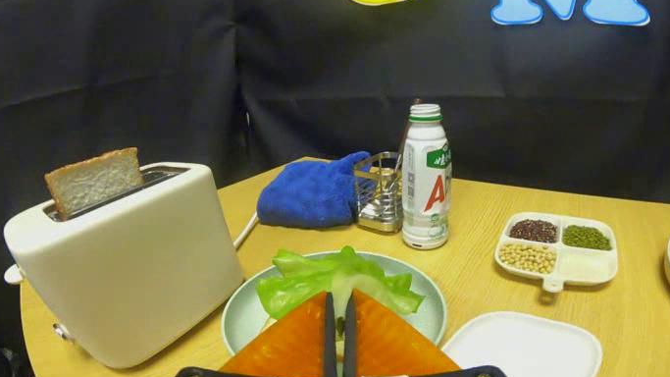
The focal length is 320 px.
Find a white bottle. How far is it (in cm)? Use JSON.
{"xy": [426, 179], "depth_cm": 37.2}
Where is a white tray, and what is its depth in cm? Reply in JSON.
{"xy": [525, 355], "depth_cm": 19.2}
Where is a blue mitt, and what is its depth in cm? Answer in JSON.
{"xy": [309, 193], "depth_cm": 49.8}
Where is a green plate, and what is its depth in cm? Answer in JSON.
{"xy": [426, 311], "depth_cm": 27.5}
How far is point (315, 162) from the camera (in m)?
0.607
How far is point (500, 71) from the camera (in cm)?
58.8
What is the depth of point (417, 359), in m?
0.081
